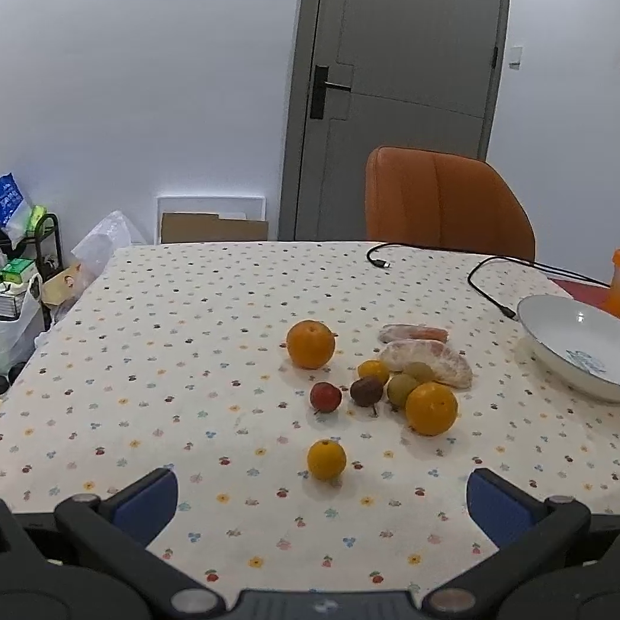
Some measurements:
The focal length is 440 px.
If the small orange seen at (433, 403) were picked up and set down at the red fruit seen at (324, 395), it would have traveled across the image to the left.
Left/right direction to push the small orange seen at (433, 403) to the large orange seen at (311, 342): left.
